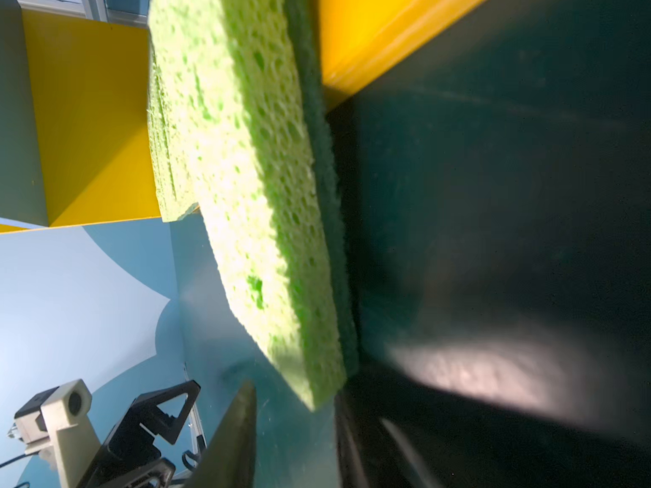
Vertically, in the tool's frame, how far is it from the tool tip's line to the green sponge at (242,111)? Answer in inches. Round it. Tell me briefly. Approximately 3 inches up.
